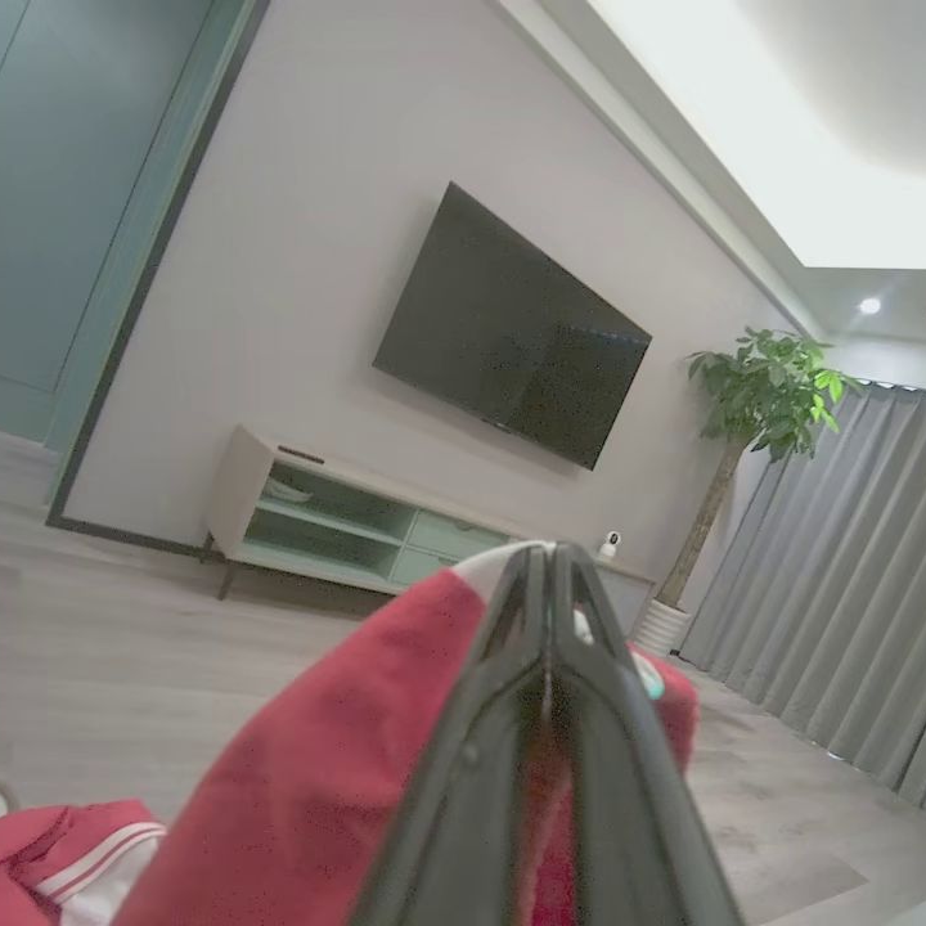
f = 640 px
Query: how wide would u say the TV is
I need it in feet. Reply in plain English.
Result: 2.3 feet or so.
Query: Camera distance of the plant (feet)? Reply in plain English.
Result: It's roughly 10.7 feet from the lens.
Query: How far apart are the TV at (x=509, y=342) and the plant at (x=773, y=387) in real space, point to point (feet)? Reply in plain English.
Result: 4.8 feet or so.
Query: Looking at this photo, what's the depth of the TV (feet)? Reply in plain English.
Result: I'd say 8.6 feet.
